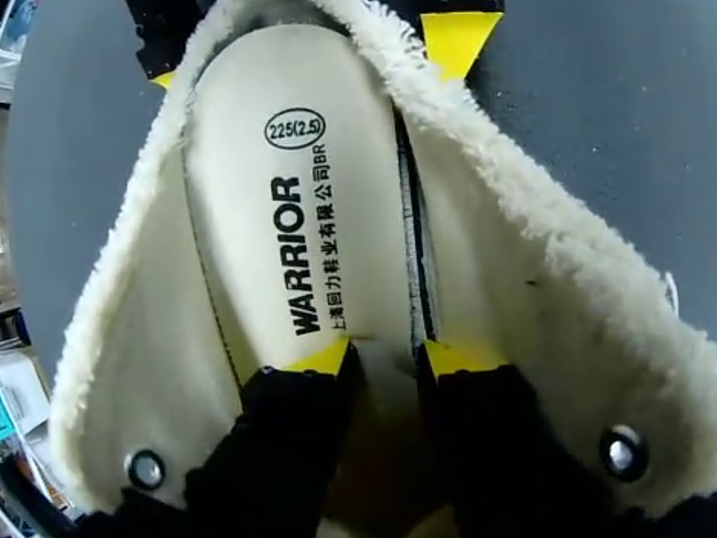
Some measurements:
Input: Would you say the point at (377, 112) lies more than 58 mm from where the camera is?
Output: yes
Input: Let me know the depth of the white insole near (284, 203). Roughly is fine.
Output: around 89 mm
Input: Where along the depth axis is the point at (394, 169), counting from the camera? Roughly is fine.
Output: around 88 mm
